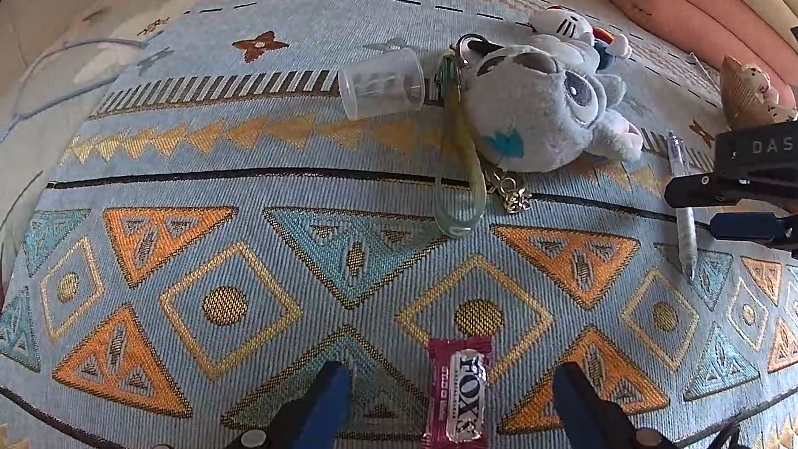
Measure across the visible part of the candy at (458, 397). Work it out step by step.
Physical size ≈ 1.8 cm
Endpoints: (430, 396), (485, 398)
Size in pixels = √((485 − 430)² + (398 − 396)²) = 55 px
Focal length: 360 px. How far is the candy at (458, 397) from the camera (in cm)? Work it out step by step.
Depth = focal length × physical size / size in pixels = 360 × 1.8 / 55 = 11.8 cm
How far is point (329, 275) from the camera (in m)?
0.130
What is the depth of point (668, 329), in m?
0.154
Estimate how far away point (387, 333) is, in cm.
12.6
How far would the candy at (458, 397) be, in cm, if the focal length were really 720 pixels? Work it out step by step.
Depth = focal length × physical size / size in pixels = 720 × 1.8 / 55 = 23.6 cm
